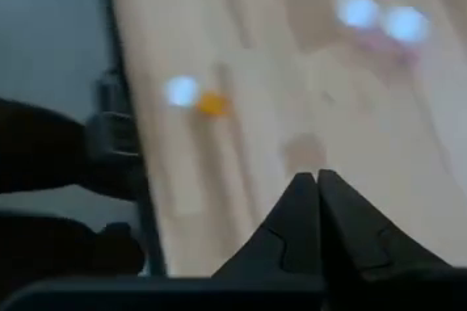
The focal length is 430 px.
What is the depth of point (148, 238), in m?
0.426
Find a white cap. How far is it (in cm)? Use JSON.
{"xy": [404, 22], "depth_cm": 31.6}
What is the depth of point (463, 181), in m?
0.338
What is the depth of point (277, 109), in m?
0.405
